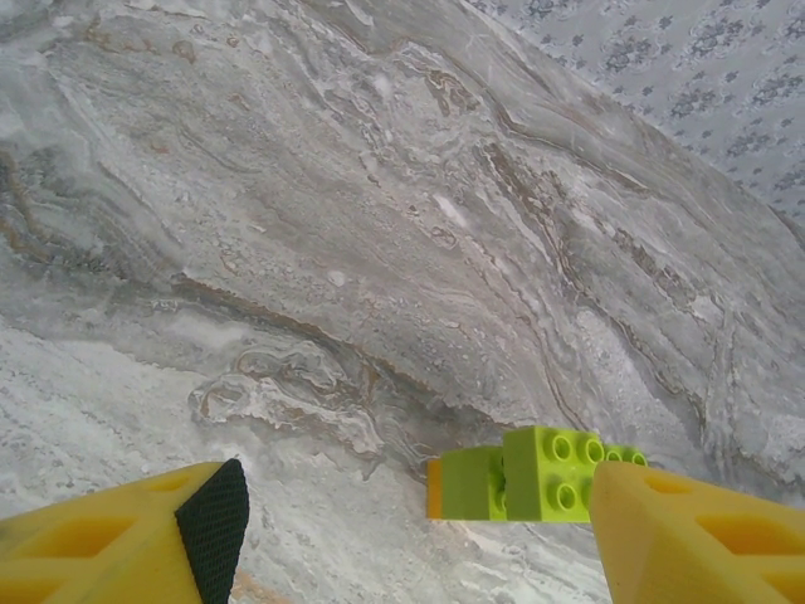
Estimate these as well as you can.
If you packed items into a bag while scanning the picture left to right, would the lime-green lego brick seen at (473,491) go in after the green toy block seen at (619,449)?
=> No
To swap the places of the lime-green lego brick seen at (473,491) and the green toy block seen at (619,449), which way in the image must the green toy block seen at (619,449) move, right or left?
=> Left
